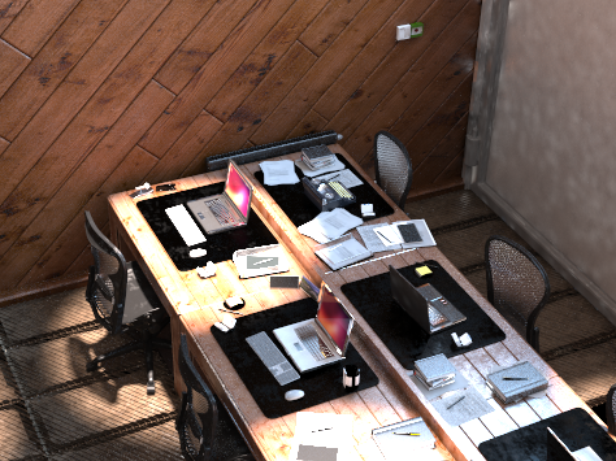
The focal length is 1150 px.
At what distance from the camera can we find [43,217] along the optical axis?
7.78 meters

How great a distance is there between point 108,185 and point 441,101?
2624 millimetres

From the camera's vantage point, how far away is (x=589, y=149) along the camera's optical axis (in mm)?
7818

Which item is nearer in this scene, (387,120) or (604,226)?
(604,226)

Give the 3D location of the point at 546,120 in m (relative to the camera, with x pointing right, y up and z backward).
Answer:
(1.71, 0.79, -8.20)

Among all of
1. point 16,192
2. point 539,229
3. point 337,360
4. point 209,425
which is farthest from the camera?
point 539,229

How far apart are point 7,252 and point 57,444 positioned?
1536 millimetres

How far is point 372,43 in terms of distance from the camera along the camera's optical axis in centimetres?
819

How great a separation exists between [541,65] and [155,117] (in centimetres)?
272

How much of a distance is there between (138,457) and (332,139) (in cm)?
280

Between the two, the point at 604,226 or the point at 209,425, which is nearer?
the point at 209,425

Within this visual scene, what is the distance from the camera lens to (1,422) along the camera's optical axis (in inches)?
278

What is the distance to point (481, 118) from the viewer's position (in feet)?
29.2

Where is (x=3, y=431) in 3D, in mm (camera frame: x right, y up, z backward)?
(-1831, -1213, -6999)

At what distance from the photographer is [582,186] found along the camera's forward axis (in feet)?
26.2

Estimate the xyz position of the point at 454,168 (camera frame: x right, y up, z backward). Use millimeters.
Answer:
(1175, 500, -9217)

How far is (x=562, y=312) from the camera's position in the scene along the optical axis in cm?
804

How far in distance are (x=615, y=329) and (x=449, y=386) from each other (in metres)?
2.10

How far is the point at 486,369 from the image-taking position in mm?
6430

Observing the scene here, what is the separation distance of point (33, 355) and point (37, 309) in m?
0.47

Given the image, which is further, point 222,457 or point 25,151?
point 25,151

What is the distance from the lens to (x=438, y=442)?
5.96m

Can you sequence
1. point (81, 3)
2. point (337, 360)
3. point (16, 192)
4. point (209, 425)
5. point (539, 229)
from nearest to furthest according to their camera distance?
point (209, 425)
point (337, 360)
point (81, 3)
point (16, 192)
point (539, 229)
